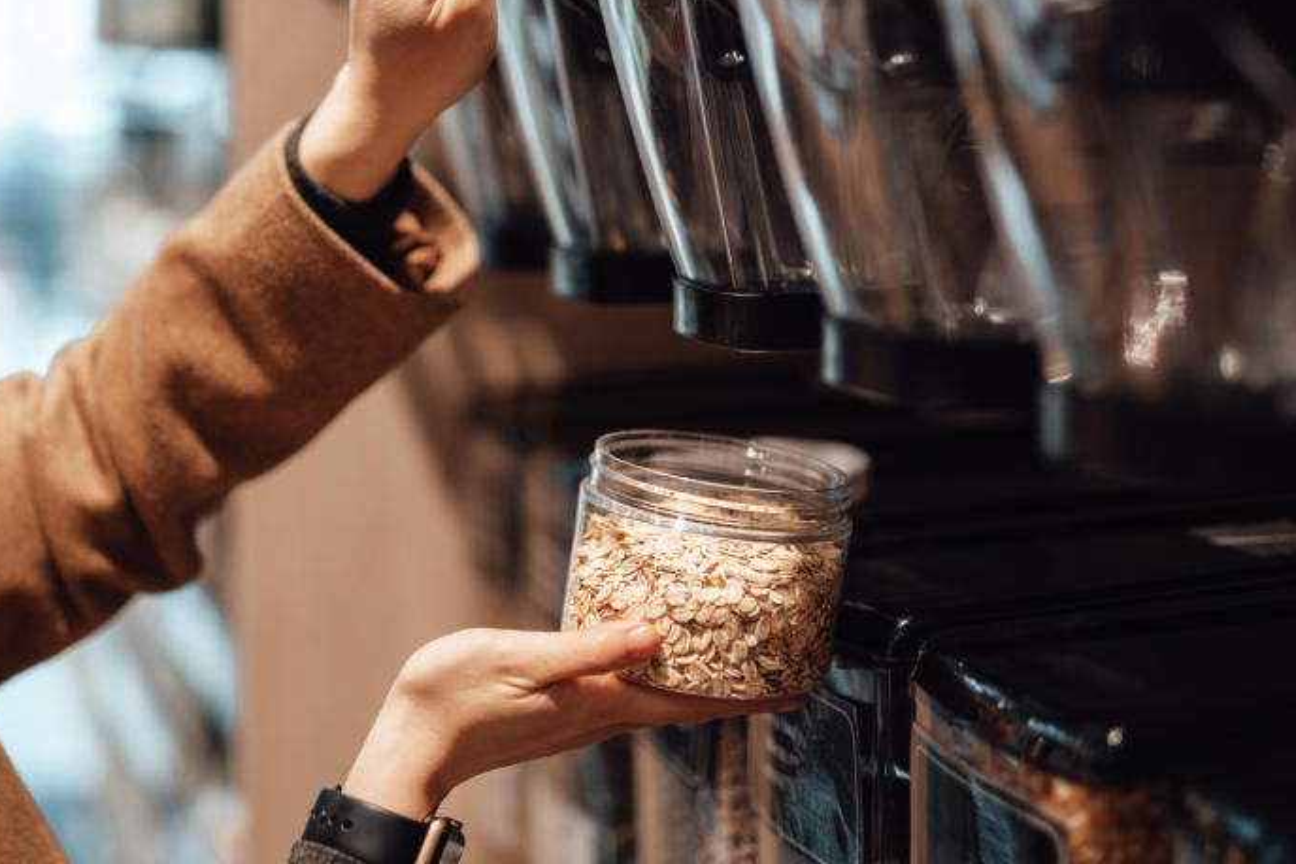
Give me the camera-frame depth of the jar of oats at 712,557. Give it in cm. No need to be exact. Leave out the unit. 87
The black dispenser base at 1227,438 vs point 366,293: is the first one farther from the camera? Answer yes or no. no
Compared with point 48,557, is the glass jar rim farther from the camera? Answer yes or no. no
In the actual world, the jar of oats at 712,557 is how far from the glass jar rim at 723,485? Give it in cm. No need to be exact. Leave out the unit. 4
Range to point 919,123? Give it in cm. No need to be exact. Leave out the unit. 80
